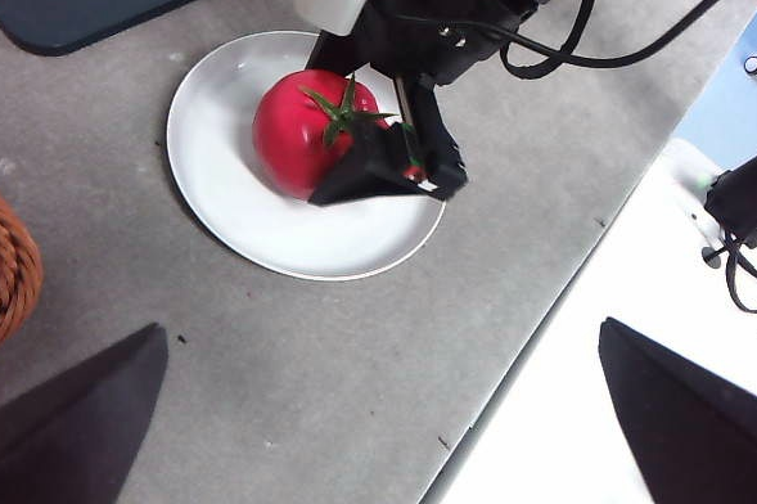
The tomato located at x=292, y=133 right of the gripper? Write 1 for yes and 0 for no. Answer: 0
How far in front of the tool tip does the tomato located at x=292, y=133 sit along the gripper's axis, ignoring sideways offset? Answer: 214mm
